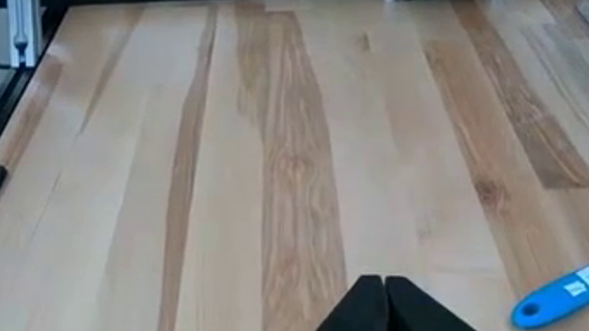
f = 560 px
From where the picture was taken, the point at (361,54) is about 475 millimetres away.
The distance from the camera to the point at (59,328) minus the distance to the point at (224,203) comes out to -63 millimetres.
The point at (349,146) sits 385 millimetres from the camera.
